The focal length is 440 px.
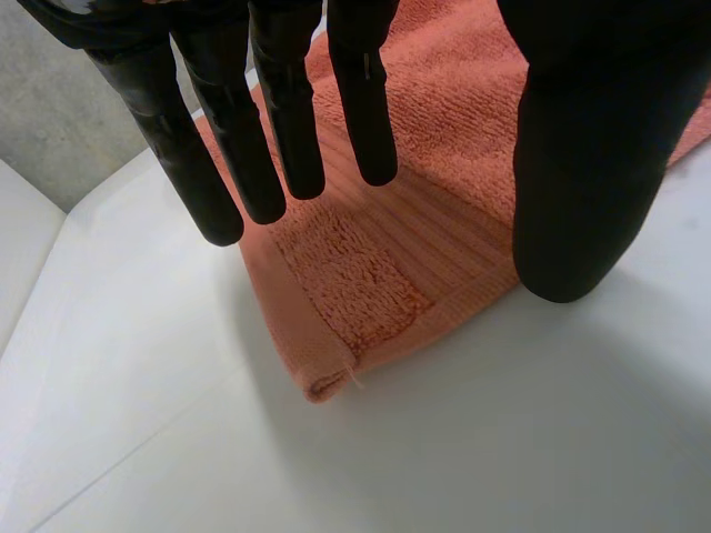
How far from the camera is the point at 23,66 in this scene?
1.665 ft

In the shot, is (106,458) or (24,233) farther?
(24,233)

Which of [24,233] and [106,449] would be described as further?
[24,233]

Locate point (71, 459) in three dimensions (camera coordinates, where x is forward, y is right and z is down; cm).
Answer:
(17.0, -11.2, 7.5)

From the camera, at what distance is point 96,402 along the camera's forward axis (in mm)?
189

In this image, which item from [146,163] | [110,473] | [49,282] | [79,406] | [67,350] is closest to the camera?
[110,473]

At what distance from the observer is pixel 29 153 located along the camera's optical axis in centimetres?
54.6

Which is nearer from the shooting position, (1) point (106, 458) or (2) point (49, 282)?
(1) point (106, 458)

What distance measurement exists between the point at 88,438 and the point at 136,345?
0.148 ft

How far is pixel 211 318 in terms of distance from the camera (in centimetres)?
18.6

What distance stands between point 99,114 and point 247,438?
0.58m

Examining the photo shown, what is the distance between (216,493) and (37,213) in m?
0.52

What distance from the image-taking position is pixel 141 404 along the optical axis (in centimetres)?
16.9

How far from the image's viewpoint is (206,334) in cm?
17.9

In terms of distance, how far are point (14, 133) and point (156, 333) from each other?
504 mm

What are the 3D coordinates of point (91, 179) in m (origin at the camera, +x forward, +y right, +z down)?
(0.583, -0.357, -0.123)

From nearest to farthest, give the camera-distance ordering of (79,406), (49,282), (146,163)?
(79,406), (49,282), (146,163)

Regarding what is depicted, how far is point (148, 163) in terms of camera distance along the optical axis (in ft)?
1.63

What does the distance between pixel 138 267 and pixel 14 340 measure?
0.14m

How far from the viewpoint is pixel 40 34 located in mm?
501

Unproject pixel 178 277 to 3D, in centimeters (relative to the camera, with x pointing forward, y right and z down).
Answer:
(23.3, -9.6, 0.4)

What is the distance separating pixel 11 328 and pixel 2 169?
0.911 feet

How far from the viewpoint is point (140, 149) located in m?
0.59
